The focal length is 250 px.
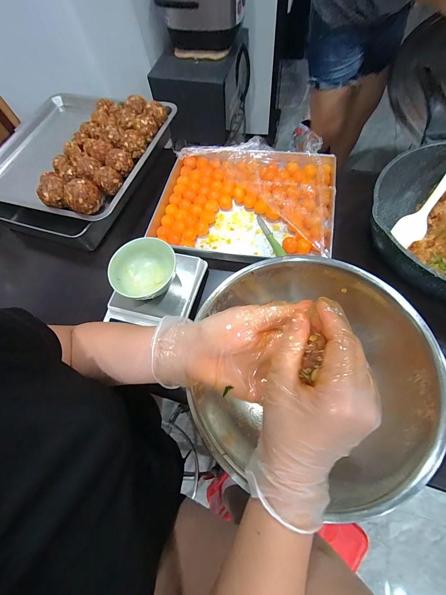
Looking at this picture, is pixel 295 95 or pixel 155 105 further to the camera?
pixel 295 95

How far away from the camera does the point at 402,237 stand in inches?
18.79

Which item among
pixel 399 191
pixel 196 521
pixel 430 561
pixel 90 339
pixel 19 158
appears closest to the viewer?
pixel 90 339

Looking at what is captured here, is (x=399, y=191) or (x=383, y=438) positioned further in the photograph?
(x=399, y=191)

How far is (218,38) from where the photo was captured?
107.3 cm

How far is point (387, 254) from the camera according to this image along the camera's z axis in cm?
44.4

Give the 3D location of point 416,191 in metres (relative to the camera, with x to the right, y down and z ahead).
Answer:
(0.415, -0.227, 0.536)

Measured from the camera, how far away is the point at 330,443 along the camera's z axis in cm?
17.1

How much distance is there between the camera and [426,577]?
85.8 cm

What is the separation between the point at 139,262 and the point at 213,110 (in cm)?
105.4

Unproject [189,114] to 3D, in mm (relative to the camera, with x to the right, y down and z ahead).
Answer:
(-155, -836, 1140)

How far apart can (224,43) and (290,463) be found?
1.505 meters

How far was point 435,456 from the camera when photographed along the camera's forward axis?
264mm

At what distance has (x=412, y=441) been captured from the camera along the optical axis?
0.294m

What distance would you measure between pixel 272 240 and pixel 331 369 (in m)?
0.391

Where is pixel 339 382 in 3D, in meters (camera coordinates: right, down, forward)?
(0.076, 0.055, 0.163)

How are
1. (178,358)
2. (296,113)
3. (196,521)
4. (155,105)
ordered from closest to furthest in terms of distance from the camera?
(178,358), (196,521), (155,105), (296,113)

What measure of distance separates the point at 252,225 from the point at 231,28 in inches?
42.88

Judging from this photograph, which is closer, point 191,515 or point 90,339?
point 90,339

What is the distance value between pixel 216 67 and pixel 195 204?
952 millimetres

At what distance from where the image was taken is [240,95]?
1.364 metres

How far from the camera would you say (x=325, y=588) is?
0.765ft

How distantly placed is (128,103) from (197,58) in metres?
0.808
